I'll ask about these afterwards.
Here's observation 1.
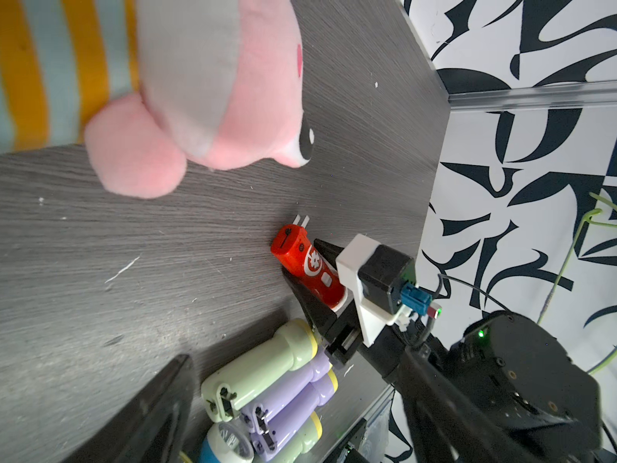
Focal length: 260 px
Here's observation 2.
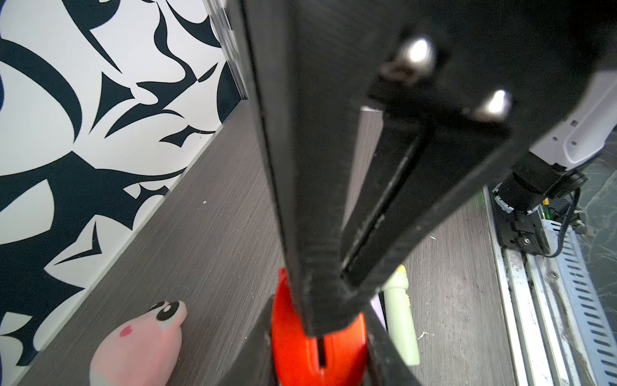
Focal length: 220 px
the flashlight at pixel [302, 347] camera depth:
2.6 in
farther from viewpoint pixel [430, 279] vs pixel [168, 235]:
Pixel [168, 235]
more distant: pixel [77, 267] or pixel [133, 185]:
Pixel [133, 185]
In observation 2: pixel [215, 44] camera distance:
26.7 in
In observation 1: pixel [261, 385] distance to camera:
9.3 in
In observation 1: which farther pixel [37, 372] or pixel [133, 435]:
Pixel [37, 372]
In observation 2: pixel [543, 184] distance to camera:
13.0 in
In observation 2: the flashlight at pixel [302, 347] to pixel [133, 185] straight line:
23.6 in
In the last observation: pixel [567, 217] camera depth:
13.6 in
